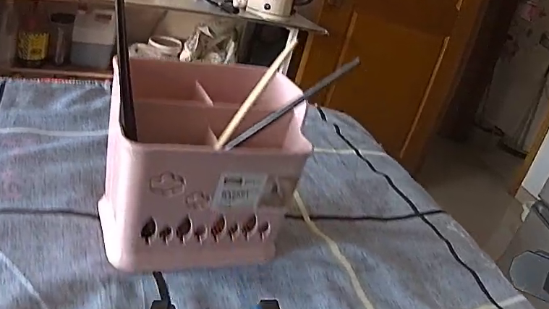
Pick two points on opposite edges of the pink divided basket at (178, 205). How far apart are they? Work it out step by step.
True size ≈ 17.0 cm
Edge pixels: (199, 267), (212, 65)
Size in the image = √((212 − 199)² + (267 − 65)²) = 202 px
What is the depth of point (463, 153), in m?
2.942
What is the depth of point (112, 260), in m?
0.344
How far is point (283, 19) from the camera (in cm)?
130.2
